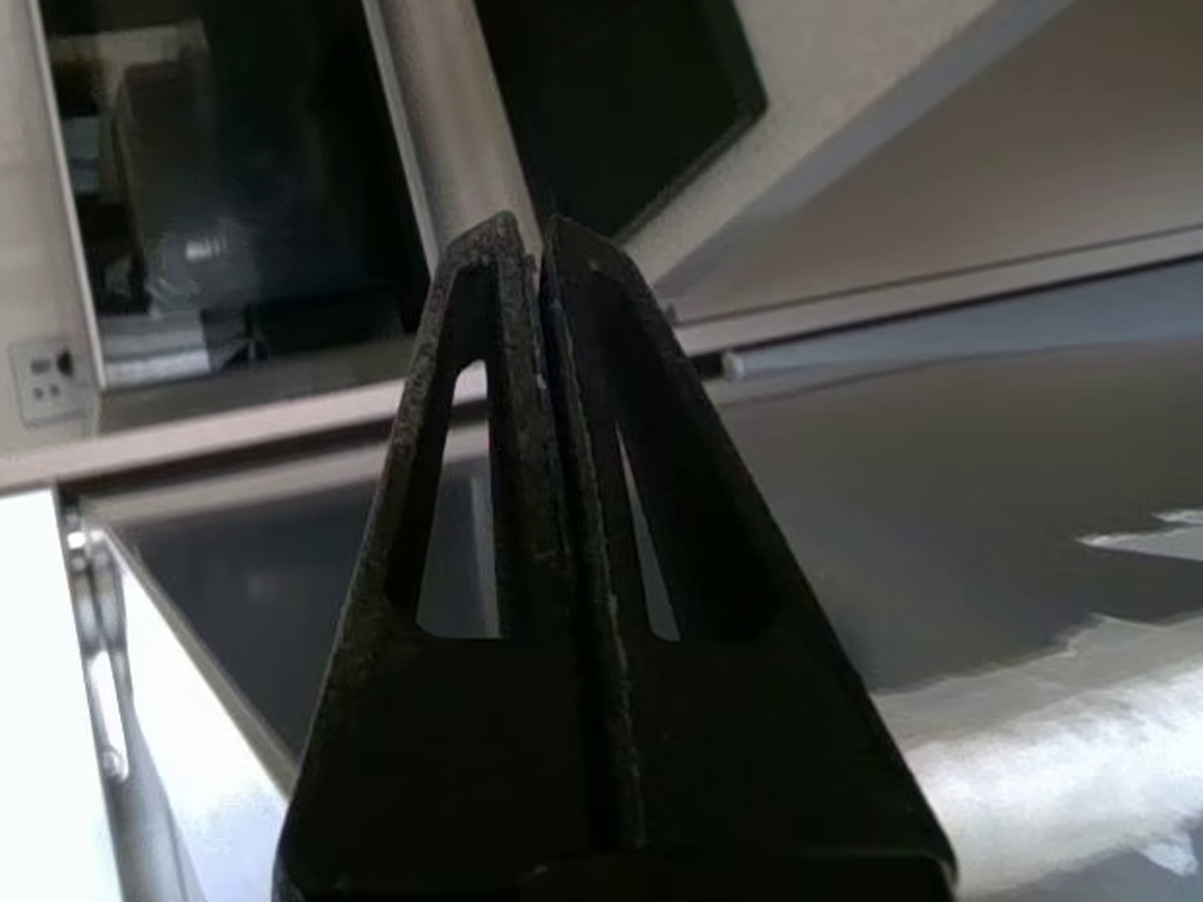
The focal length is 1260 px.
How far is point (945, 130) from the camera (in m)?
1.003
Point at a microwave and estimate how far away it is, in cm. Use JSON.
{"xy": [255, 243], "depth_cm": 93.7}
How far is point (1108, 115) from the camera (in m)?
1.065
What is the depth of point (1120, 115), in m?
1.070
